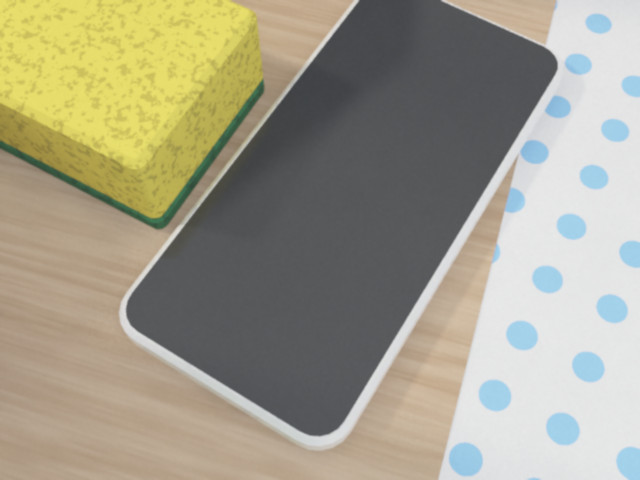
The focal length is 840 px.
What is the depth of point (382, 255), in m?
0.236
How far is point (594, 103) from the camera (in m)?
0.270
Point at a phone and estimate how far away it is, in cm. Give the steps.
Position in the image: (342, 214)
Edges: (246, 139), (451, 263)
Size in pixels = √((451 − 246)² + (263 − 139)²) = 240 px
Physical size ≈ 7.2 cm
Distance from the camera = focal length × physical size ÷ size in pixels = 840 × 7.2 ÷ 240 = 25.2 cm
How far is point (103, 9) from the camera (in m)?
0.241
